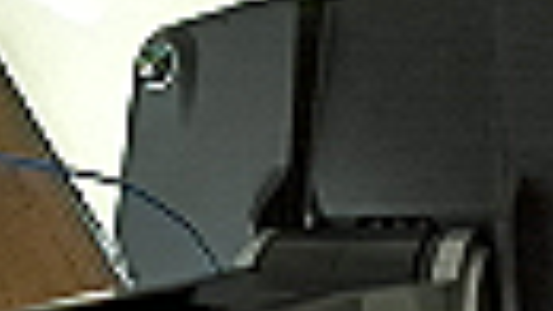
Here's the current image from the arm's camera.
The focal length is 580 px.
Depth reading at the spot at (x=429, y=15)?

51.5 cm

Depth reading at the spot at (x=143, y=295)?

28.2 cm

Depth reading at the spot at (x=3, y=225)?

121.1 cm

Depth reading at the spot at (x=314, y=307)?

26.4 cm

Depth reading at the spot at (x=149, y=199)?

59.2 cm

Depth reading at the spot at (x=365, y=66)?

53.9 cm

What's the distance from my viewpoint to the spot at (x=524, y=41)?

41.4 cm

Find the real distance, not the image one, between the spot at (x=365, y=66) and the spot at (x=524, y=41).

16.0 cm

